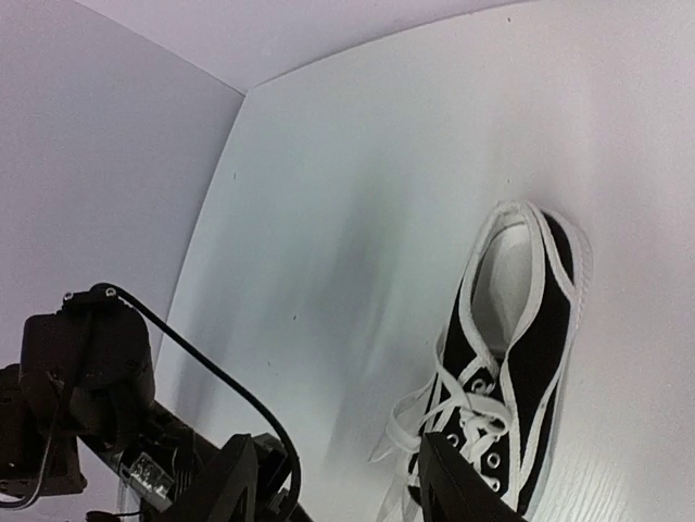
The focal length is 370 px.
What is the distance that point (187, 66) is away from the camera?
60.7cm

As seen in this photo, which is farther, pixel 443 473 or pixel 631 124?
pixel 631 124

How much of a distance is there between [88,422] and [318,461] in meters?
0.22

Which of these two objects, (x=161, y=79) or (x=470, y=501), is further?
(x=161, y=79)

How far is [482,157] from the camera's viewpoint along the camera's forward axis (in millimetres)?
291

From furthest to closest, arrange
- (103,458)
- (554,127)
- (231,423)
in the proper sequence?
(231,423) > (554,127) > (103,458)

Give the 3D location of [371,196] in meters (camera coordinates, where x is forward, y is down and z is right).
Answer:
(0.365, -0.065, 0.032)

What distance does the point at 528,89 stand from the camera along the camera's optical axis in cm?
27.3

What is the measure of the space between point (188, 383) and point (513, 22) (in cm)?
62.6

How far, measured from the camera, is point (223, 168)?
63.2 cm

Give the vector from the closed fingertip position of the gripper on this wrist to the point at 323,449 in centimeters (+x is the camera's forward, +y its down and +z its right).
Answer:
(22.2, 12.1, -1.5)

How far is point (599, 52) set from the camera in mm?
230

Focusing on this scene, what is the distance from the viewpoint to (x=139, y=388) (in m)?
0.15

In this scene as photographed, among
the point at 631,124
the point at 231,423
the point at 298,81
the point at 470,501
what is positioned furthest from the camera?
the point at 298,81

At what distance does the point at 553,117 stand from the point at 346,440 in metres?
0.32

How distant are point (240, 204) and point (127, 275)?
0.24 m

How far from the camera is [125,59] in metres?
0.52

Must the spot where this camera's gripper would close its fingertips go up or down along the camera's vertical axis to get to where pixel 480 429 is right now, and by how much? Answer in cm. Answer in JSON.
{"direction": "down", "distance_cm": 3.8}

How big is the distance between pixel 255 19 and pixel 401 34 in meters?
0.22

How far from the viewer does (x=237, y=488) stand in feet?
0.28

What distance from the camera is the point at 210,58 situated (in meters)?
0.59

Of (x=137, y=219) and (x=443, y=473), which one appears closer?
(x=443, y=473)

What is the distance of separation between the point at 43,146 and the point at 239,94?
1.292 ft

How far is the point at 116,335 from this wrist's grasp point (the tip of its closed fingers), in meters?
0.12

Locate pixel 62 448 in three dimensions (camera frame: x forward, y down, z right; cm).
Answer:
(15.2, 10.5, -15.6)

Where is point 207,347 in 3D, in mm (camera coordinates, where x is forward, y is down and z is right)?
(496, 121, -186)

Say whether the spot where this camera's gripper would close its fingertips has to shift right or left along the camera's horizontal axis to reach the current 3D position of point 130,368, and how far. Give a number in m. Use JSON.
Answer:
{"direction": "left", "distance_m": 0.091}
